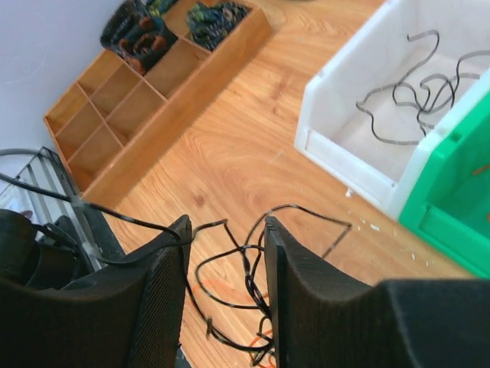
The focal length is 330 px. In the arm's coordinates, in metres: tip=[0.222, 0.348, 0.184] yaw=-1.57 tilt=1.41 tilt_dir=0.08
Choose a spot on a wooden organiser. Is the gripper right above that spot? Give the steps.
Wooden organiser: at (124, 113)
Going straight down, the gripper lands at: (325, 295)
Gap right in the picture: about -0.254 m
Gap up in the picture: about 0.275 m
Picture right, in the arm's axes = (cos(yaw), sin(yaw)) = (cos(-1.57), sin(-1.57)) = (0.001, -1.000)
Picture up, in the arm's axes = (-sin(yaw), cos(yaw)) = (1.000, 0.001)
Move = gap right * picture right + gap up * picture up = -0.254 * (0.001, -1.000) + 0.275 * (1.000, 0.001) = (0.275, 0.254) m
New position = tip + move = (0.222, 0.348) + (0.275, 0.254) = (0.497, 0.602) m
Length of the move = sqrt(0.275^2 + 0.254^2) = 0.374 m
Lined up (within 0.02 m)? 0.374 >= 0.02, so no
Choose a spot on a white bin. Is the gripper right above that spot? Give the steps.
White bin: at (343, 132)
Going straight down, the gripper lands at: (325, 295)
Gap right in the picture: about 0.042 m
Gap up in the picture: about 0.155 m
Picture right, in the arm's axes = (cos(yaw), sin(yaw)) = (cos(-1.57), sin(-1.57)) = (0.001, -1.000)
Picture up, in the arm's axes = (-sin(yaw), cos(yaw)) = (1.000, 0.001)
Move = gap right * picture right + gap up * picture up = 0.042 * (0.001, -1.000) + 0.155 * (1.000, 0.001) = (0.155, -0.042) m
New position = tip + move = (0.222, 0.348) + (0.155, -0.042) = (0.377, 0.306) m
Length of the move = sqrt(0.155^2 + (-0.042)^2) = 0.161 m
Lined up (within 0.02 m)? 0.161 >= 0.02, so no
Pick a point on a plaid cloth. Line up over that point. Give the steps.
Plaid cloth: at (212, 22)
Going straight down, the gripper lands at: (325, 295)
Gap right in the picture: about -0.089 m
Gap up in the picture: about 0.344 m
Picture right, in the arm's axes = (cos(yaw), sin(yaw)) = (cos(-1.57), sin(-1.57)) = (0.001, -1.000)
Picture up, in the arm's axes = (-sin(yaw), cos(yaw)) = (1.000, 0.001)
Move = gap right * picture right + gap up * picture up = -0.089 * (0.001, -1.000) + 0.344 * (1.000, 0.001) = (0.344, 0.089) m
New position = tip + move = (0.222, 0.348) + (0.344, 0.089) = (0.566, 0.437) m
Length of the move = sqrt(0.344^2 + 0.089^2) = 0.355 m
Lined up to begin with (within 0.02 m)? 0.355 >= 0.02, so no
